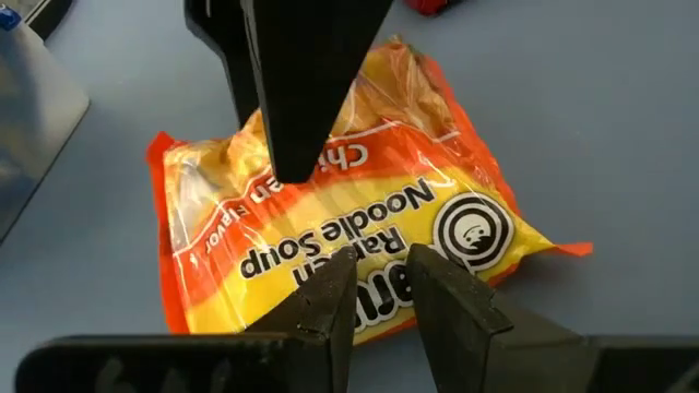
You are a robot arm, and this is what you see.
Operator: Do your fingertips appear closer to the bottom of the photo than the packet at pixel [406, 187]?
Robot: Yes.
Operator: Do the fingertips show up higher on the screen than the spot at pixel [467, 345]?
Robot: Yes.
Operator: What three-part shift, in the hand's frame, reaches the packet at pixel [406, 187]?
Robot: 0.3 in to the right, 0.8 in up, 0.5 in forward.
